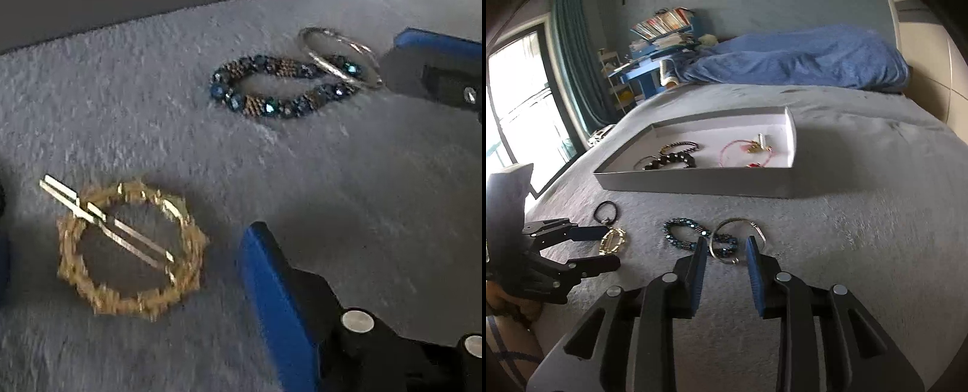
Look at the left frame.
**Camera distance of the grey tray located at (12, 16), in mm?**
It's 123 mm away.

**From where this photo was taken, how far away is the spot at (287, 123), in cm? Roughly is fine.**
Estimated at 16 cm.

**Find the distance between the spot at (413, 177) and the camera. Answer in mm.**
Depth: 174 mm.

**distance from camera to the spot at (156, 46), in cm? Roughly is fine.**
Roughly 16 cm from the viewpoint.

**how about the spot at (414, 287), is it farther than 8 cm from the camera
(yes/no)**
Yes.

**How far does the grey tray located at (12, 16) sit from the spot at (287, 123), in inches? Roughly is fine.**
Around 4 in.

